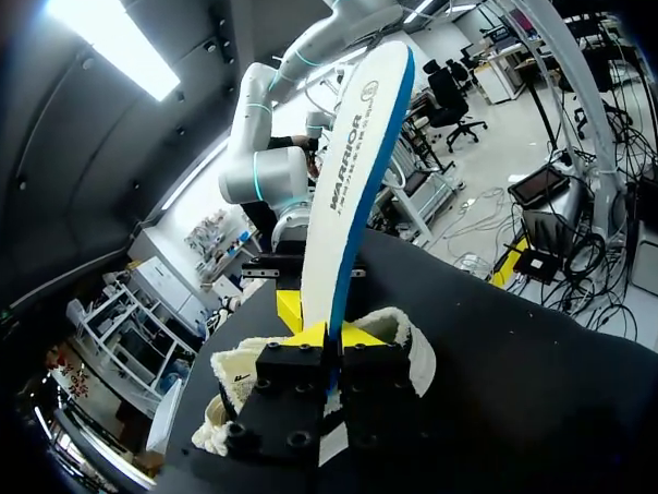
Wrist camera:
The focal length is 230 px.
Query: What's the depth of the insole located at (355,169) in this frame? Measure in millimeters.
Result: It's 89 mm away.
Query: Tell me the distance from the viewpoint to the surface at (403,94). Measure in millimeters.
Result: 70 mm.
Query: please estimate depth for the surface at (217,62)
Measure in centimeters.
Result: About 249.2 cm.
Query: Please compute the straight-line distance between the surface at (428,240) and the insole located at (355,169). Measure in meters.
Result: Roughly 1.646 m in a straight line.
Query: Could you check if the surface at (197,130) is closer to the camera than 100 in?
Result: no
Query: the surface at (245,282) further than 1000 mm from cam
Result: yes
